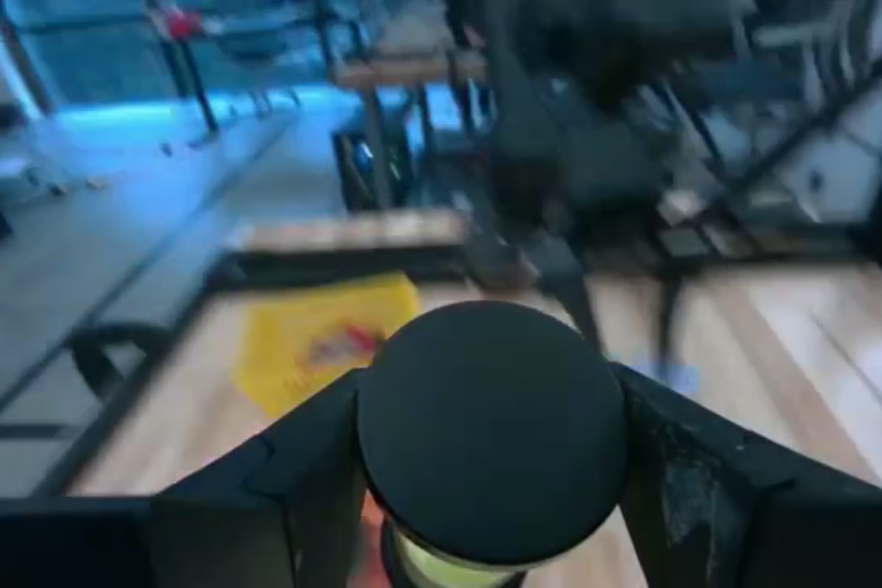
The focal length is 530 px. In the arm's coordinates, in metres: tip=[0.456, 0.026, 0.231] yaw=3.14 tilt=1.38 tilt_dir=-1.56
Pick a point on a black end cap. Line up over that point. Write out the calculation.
Black end cap: pixel (407, 432)
Where the gripper would land: (490, 391)
Gap right in the image: about -0.014 m
Gap up in the image: about -0.021 m
Image right, in the arm's axes = (cos(yaw), sin(yaw)) = (cos(3.14), sin(3.14)) = (-1.000, 0.002)
Image up, in the arm's axes = (-sin(yaw), cos(yaw)) = (-0.002, -1.000)
Move = gap right * image right + gap up * image up = -0.014 * (-1.000, 0.002) + (-0.021) * (-0.002, -1.000) = (0.014, 0.021) m
Target = tip + move = (0.456, 0.026) + (0.014, 0.021) = (0.470, 0.047) m
Length of the move = sqrt(0.014^2 + 0.021^2) = 0.025 m
Lined up before the move (within 0.02 m)? 0.025 >= 0.02, so no
